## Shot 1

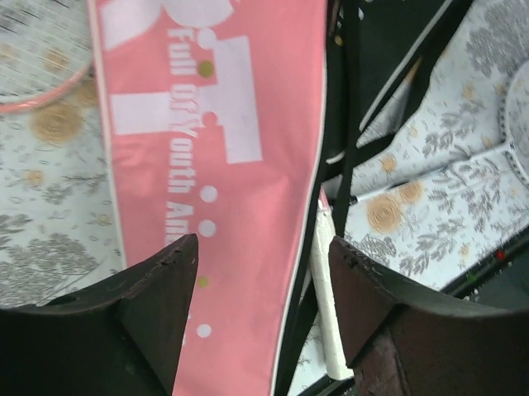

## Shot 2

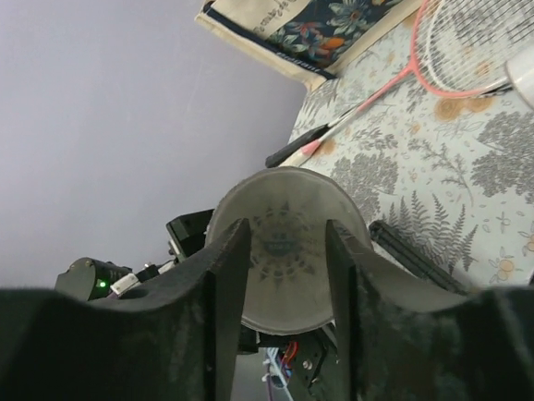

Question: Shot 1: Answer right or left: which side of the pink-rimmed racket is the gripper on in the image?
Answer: right

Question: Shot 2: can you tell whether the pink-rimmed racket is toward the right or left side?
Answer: right

